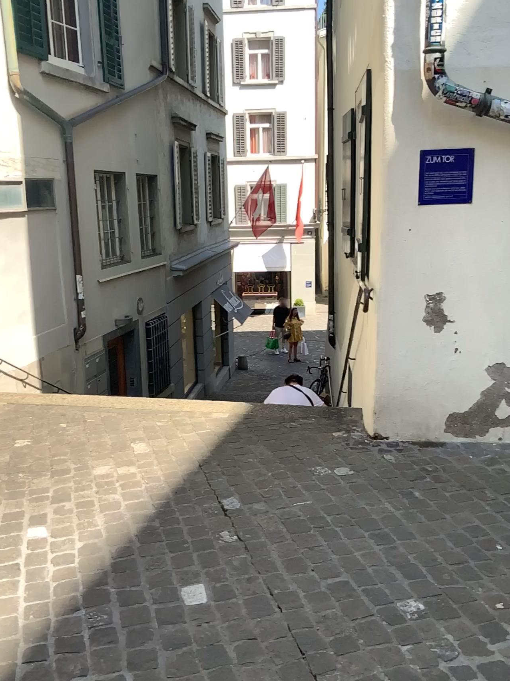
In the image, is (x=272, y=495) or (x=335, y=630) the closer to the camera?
(x=335, y=630)

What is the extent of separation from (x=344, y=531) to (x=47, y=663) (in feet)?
4.20

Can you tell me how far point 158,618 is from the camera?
2137 millimetres

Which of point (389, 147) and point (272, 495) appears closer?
point (272, 495)

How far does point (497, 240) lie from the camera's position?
344 cm

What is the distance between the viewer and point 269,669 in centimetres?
192

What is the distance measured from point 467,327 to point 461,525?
47.3 inches

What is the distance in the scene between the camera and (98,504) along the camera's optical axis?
2.92 meters

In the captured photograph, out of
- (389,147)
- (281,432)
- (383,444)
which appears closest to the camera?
(389,147)

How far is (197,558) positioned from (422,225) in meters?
2.09

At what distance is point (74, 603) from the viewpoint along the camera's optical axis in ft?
7.25

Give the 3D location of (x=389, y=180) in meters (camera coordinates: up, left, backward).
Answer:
(0.84, -0.71, -3.40)

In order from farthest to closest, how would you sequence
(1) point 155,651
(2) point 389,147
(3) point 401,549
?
1. (2) point 389,147
2. (3) point 401,549
3. (1) point 155,651

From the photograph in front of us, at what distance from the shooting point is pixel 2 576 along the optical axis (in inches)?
92.6

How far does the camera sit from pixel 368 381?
12.1 feet

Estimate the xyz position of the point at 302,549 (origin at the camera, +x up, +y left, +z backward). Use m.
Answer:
(-0.84, -0.19, -2.55)

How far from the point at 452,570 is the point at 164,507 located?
1.25 metres

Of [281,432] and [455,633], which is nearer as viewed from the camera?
[455,633]

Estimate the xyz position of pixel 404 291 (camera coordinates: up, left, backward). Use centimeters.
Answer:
(27, -82, -353)

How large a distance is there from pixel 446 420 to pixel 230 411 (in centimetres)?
146

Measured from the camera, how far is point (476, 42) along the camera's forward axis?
3.26 meters

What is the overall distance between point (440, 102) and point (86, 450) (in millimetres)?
2690

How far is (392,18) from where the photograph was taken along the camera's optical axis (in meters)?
3.27
